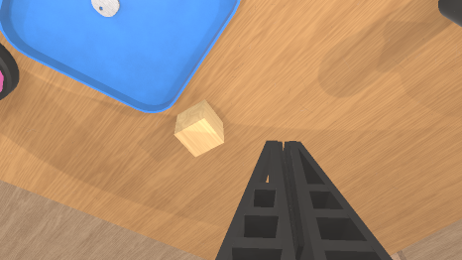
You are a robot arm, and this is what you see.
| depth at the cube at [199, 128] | 360 mm |
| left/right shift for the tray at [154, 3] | left 116 mm |
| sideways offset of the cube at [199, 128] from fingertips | left 72 mm |
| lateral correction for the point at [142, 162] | left |
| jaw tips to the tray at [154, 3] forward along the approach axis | 264 mm |
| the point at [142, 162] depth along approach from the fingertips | 248 mm |
